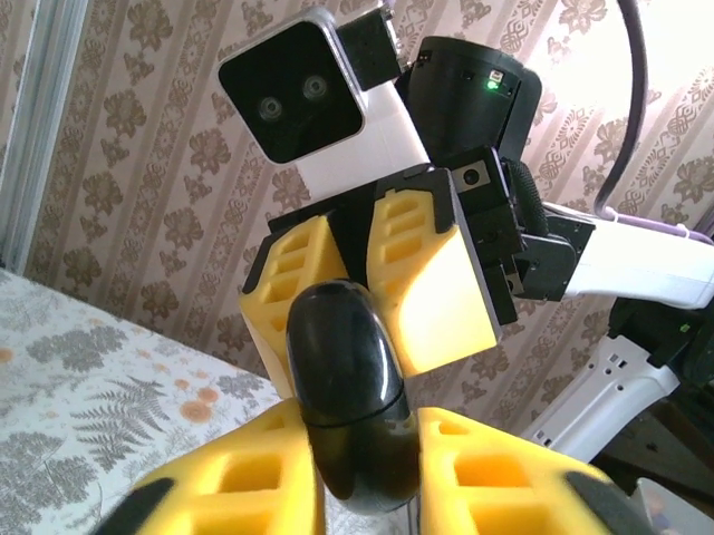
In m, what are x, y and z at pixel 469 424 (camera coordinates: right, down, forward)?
(0.020, 0.029, 0.079)

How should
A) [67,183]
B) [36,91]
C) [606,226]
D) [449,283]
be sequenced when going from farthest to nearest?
[67,183] > [36,91] > [606,226] > [449,283]

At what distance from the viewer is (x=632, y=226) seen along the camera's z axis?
0.327m

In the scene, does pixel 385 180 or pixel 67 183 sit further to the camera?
pixel 67 183

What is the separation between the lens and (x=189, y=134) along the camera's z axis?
67.3 centimetres

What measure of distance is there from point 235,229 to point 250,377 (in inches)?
9.44

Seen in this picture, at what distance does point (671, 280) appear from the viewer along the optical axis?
352mm

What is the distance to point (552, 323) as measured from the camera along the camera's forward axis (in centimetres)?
72.8

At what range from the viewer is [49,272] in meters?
0.744

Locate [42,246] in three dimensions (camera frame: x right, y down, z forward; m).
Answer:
(-0.541, -0.036, 0.732)

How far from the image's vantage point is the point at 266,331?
11.1 cm

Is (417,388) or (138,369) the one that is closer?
(138,369)

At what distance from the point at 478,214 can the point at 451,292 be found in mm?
68

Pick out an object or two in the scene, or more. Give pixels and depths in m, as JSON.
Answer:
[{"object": "charging case", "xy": [341, 368], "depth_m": 0.075}]

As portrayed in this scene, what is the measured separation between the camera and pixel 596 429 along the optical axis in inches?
16.39

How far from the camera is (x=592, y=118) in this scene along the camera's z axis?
0.640 m

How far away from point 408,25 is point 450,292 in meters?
0.628

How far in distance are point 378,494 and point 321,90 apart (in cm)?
12.7
